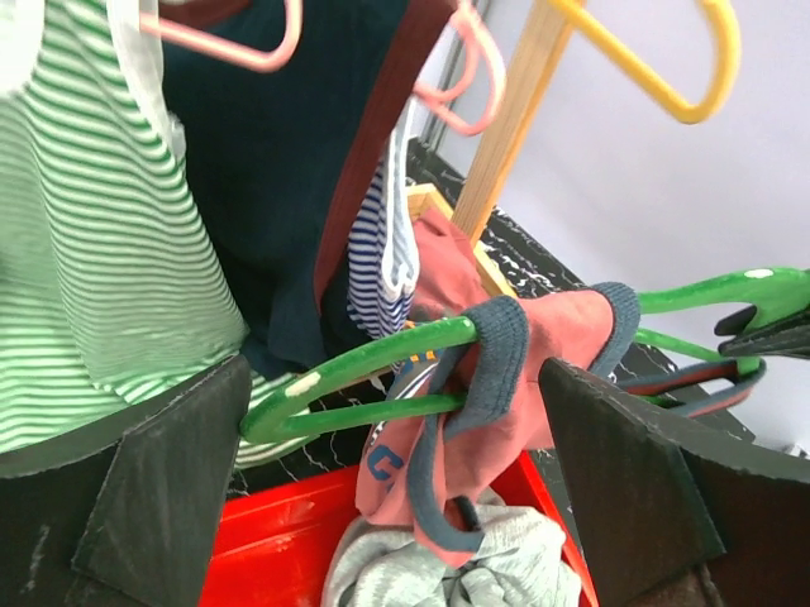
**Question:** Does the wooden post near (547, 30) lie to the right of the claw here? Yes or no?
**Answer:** yes

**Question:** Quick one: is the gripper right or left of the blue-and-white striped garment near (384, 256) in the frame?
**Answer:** right

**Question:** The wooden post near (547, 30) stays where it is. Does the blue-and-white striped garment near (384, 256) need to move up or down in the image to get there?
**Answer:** up

